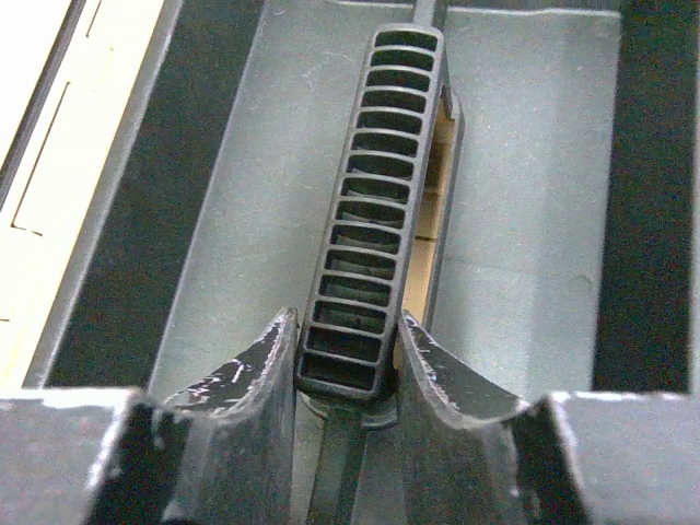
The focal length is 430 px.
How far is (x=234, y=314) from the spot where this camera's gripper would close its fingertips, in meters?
0.056

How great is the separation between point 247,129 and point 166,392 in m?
0.123

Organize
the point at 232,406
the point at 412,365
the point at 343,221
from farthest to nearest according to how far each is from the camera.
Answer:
the point at 343,221 → the point at 412,365 → the point at 232,406

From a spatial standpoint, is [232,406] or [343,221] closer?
[232,406]

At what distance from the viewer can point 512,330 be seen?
161mm

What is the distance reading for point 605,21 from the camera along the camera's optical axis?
193mm

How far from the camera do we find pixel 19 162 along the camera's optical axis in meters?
0.150

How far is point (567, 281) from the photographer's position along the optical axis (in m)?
0.163

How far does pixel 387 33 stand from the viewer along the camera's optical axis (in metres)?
0.141

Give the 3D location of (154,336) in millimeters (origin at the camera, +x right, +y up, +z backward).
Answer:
(-83, -29, -177)

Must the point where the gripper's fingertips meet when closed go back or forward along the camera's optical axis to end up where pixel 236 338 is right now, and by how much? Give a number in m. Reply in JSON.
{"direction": "forward", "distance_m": 0.026}

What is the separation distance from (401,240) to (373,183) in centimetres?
2.0

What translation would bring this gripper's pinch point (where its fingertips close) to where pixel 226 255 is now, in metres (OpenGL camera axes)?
(-0.054, 0.024, -0.037)

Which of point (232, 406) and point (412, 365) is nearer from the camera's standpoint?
point (232, 406)

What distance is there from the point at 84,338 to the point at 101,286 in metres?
0.019

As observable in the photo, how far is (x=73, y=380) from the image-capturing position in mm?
144

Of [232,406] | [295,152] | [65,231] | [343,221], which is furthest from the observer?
[295,152]

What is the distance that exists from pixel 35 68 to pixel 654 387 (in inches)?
9.04

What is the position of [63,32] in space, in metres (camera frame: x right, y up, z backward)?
(-0.109, 0.088, -0.159)

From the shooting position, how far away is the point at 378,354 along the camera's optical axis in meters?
0.119

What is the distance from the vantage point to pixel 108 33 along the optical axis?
0.168 meters

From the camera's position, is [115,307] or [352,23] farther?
[352,23]

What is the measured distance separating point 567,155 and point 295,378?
0.466 ft

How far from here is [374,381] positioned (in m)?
0.118

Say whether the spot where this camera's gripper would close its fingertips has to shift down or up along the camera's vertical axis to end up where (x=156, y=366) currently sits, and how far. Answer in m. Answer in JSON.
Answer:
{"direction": "down", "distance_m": 0.022}

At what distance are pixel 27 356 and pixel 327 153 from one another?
5.37 inches

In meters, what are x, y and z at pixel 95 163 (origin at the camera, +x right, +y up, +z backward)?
(-0.098, 0.039, -0.160)
